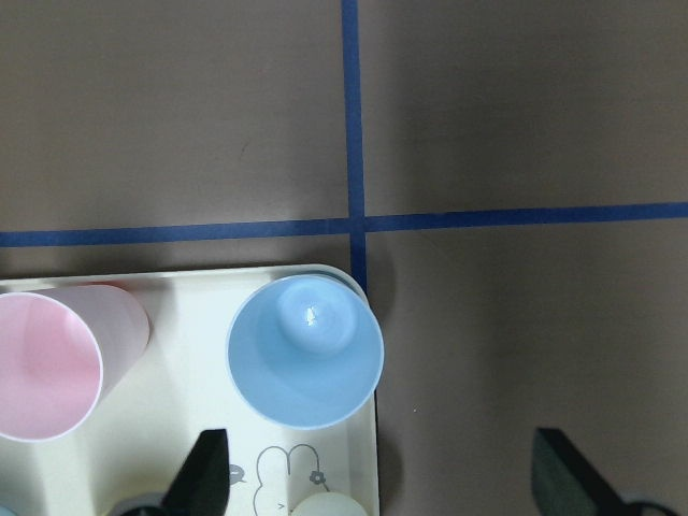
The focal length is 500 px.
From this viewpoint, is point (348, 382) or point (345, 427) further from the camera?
point (345, 427)

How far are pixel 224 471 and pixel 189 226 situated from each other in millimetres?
205

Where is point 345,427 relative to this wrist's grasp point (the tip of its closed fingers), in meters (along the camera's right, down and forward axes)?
(-0.013, 0.053, 0.170)

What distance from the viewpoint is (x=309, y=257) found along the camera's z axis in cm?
31.8

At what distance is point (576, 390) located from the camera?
327mm

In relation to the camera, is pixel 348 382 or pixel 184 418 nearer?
pixel 348 382

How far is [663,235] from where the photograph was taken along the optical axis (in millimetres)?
315

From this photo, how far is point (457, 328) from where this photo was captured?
323mm

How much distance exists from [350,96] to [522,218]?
13.2 centimetres

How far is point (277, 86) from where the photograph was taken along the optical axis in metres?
0.305

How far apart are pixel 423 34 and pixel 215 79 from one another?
5.07 inches

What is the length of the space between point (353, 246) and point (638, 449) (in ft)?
0.768

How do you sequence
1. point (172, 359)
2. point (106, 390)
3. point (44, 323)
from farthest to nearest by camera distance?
point (172, 359) → point (44, 323) → point (106, 390)

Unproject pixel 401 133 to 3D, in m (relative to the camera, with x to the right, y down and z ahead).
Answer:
(0.034, -0.078, 0.308)

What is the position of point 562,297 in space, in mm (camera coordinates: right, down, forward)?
(138, 24, 320)

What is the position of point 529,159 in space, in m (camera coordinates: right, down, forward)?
(0.113, -0.062, 0.309)

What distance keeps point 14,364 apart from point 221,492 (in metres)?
0.201

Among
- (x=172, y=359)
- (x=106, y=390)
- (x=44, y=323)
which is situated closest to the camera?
(x=106, y=390)

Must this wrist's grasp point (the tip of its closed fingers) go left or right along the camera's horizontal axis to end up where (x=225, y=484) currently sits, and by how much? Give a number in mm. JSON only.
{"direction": "left", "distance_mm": 47}

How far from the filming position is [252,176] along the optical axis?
0.312m

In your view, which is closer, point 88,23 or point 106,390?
point 106,390

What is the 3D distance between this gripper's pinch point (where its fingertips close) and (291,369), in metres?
0.143

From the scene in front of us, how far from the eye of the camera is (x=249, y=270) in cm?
31.3

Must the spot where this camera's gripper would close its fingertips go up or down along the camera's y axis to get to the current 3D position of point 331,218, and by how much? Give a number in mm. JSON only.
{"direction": "up", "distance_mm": 84}

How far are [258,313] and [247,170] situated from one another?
0.093 metres

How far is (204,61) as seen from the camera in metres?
0.303

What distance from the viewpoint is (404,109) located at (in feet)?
1.005
